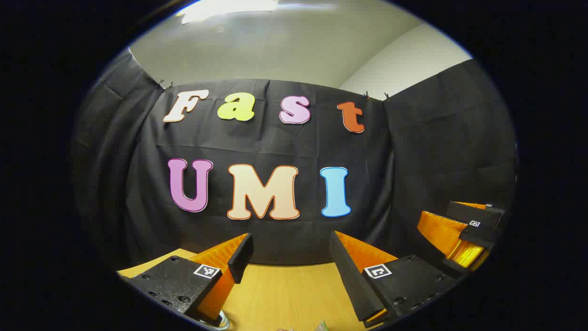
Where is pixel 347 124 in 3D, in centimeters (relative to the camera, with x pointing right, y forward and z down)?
(33.2, 88.0, -29.0)

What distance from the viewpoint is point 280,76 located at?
6.284 ft

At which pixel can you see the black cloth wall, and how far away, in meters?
(293,147), 0.765 meters

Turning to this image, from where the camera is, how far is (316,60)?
1535 mm

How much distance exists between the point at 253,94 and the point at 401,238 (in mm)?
1305

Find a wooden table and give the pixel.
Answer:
(284, 289)

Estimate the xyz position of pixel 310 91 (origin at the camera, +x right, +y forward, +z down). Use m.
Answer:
(0.110, 0.889, -0.557)

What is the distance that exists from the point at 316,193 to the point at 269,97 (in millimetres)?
675

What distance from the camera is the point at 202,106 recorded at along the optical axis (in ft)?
2.380

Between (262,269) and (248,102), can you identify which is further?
(248,102)

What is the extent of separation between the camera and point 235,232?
0.619 m

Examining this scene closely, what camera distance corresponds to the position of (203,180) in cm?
61.5

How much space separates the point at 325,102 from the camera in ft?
2.912

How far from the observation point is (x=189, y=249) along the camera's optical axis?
1.874ft

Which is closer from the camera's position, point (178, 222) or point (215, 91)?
point (178, 222)

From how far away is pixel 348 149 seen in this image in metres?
0.828

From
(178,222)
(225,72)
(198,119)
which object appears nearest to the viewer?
(178,222)

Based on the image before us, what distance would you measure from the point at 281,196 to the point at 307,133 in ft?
1.308

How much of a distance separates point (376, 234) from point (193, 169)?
105.9 centimetres
